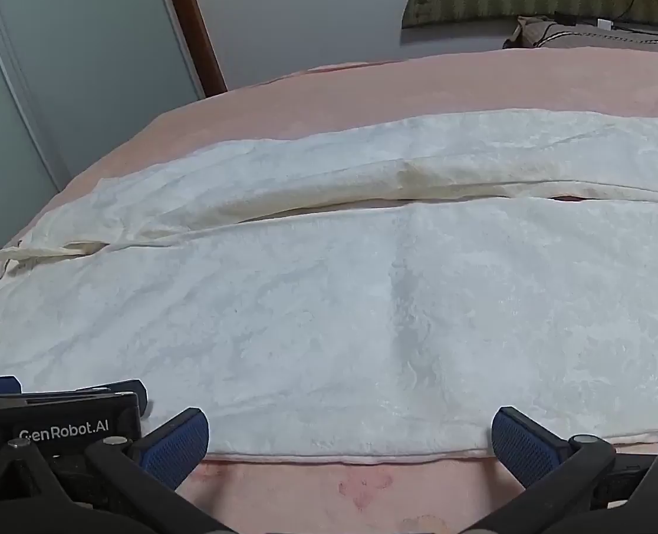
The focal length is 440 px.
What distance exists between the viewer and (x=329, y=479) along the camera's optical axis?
6.70 inches

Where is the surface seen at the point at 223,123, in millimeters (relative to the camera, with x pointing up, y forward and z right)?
(209, 604, -152)

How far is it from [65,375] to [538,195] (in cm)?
35.5

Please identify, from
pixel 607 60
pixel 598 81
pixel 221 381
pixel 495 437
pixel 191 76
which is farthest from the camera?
pixel 191 76

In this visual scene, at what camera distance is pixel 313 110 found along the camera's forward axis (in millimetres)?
541

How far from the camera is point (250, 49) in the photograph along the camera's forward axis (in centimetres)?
154.4

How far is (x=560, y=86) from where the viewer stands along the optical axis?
422mm

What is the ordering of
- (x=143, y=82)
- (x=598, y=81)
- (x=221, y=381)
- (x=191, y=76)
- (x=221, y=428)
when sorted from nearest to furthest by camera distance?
(x=221, y=428) → (x=221, y=381) → (x=598, y=81) → (x=143, y=82) → (x=191, y=76)

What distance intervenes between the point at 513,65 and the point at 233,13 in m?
1.327

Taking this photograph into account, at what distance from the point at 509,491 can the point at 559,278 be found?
125mm

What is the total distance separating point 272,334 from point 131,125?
4.210ft

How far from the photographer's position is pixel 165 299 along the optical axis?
11.91 inches

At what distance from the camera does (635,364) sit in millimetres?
162

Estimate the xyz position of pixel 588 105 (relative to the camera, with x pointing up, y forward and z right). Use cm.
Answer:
(16.8, 36.4, 25.2)

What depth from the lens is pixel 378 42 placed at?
1.408 metres

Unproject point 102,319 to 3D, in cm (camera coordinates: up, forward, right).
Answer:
(-3.7, 30.5, -17.4)

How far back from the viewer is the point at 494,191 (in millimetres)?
296

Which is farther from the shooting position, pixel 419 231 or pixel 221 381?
pixel 419 231

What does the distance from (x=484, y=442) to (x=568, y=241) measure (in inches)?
5.66

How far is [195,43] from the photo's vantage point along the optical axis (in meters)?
1.517

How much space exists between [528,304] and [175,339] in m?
0.209

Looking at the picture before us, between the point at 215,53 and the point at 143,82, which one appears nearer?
the point at 143,82

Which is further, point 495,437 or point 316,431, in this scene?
point 316,431
